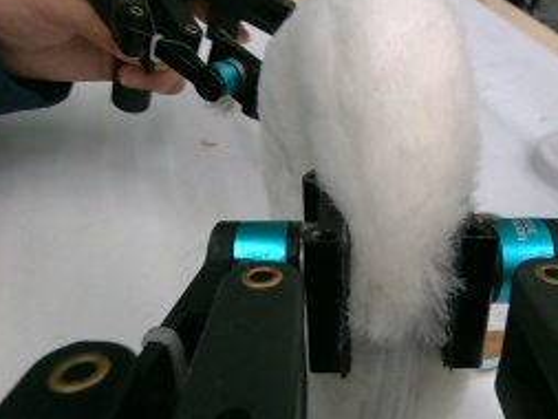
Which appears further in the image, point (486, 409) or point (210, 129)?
point (210, 129)

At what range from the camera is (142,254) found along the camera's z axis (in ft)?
0.937

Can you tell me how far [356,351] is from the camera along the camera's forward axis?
95mm

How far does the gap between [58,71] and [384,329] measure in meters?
0.290

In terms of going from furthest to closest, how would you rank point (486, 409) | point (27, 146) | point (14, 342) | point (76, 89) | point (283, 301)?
point (76, 89) > point (27, 146) > point (14, 342) > point (486, 409) > point (283, 301)

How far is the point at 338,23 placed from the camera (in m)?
0.097

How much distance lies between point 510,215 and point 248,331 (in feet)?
0.924

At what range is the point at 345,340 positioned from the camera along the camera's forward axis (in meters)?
0.093

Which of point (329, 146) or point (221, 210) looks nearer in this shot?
point (329, 146)

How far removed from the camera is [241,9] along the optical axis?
27.0cm

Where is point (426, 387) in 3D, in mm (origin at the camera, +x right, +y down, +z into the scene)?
(32, 38, 98)

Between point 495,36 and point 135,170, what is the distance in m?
0.392

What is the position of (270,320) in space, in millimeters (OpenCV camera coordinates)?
(-1, 15, 64)

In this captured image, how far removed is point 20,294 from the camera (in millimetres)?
269

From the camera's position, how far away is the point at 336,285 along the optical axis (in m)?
0.088

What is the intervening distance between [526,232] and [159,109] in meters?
0.350

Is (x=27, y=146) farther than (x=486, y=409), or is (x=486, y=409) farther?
(x=27, y=146)

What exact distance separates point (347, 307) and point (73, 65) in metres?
0.278

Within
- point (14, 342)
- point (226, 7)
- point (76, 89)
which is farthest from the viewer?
point (76, 89)

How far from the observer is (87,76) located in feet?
1.043

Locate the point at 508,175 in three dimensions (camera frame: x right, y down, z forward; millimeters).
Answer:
(164, -25, 325)

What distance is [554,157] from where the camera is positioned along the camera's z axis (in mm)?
318
